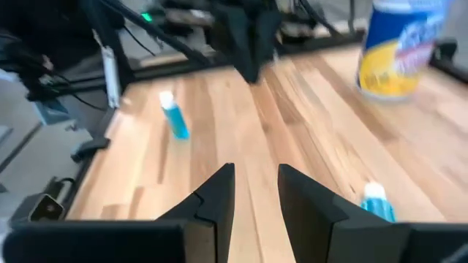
Input: How far do I shift left or right to line up with the small blue bottle at (171, 109)?
Output: left: 119 millimetres
Input: How far must you still advance to be level with the small blue bottle at (171, 109)?
Output: ~303 millimetres
